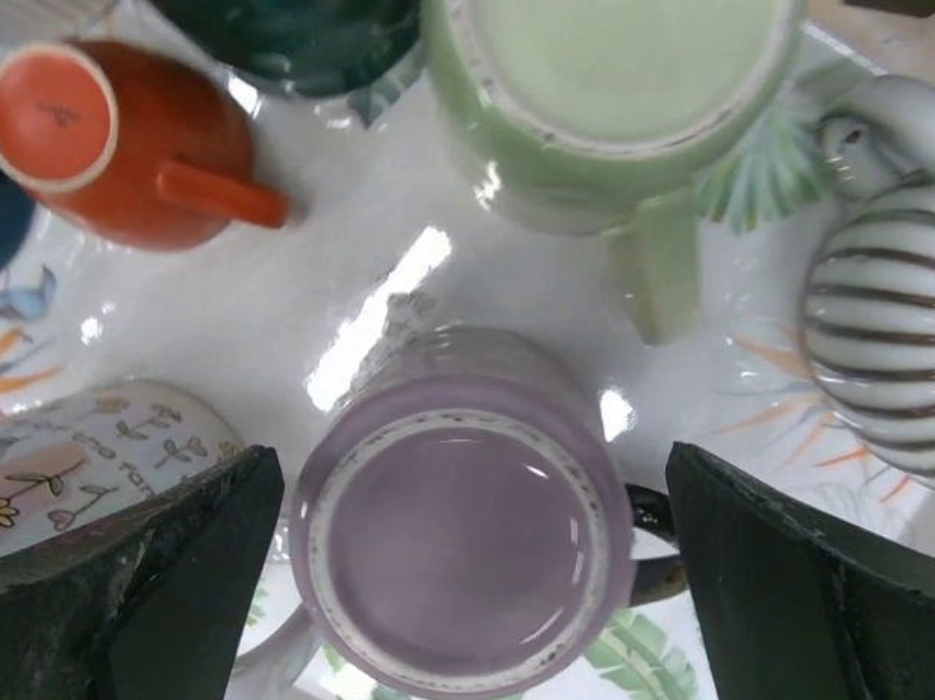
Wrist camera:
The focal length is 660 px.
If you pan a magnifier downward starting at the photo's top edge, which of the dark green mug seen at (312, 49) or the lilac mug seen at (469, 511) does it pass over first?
The dark green mug

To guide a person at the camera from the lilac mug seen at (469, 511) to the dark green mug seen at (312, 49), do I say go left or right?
Left

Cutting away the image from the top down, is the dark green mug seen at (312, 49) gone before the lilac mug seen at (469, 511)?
Yes

